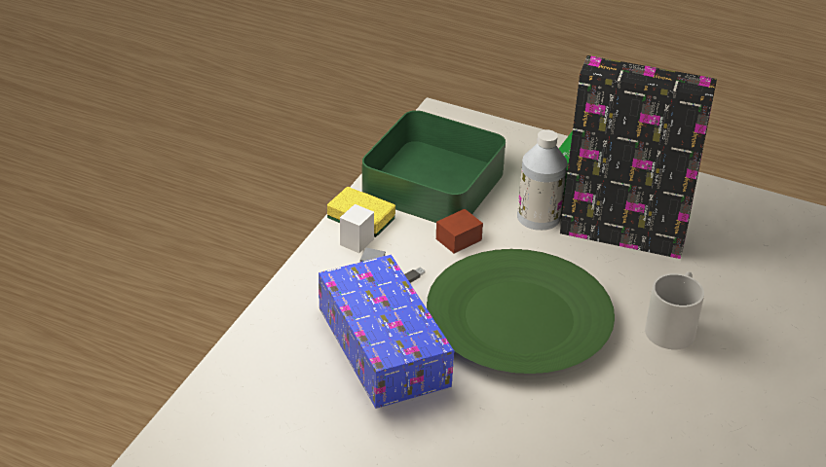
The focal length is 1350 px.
[INFO] line length pixel (668,194) to the block at (356,229): 0.46 metres
[INFO] pixel (772,159) distance to camera: 3.58 metres
[INFO] the mug at (674,310) / the box at (385,331) distance: 0.40 metres
[INFO] pixel (463,273) depth (from camera): 1.99 metres
